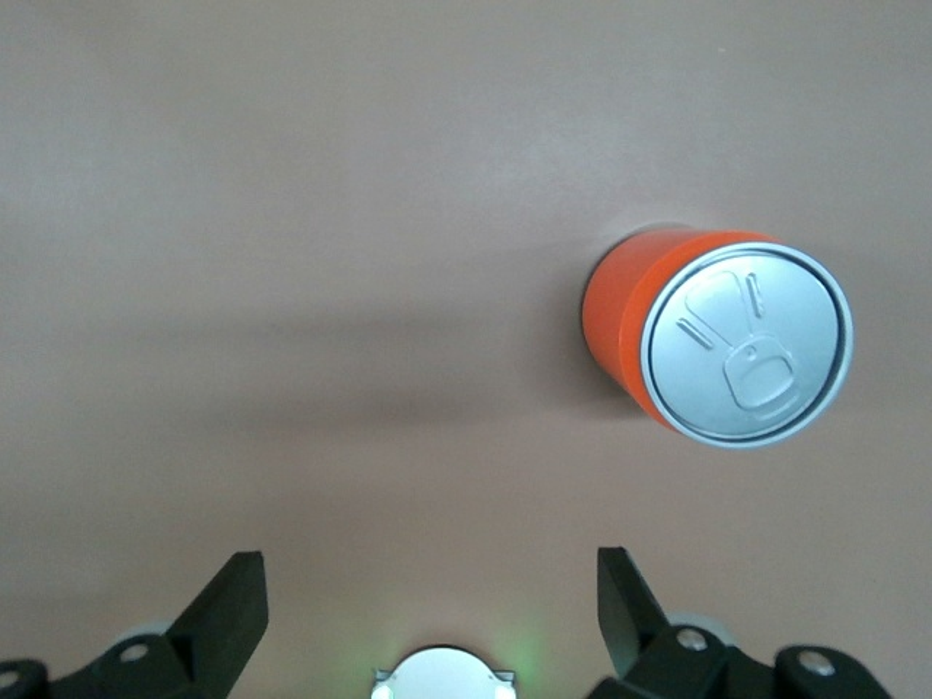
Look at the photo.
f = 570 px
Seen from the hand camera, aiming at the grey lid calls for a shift up.
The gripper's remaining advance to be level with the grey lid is 0.273 metres.
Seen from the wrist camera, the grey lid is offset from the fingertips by 0.229 metres to the right.
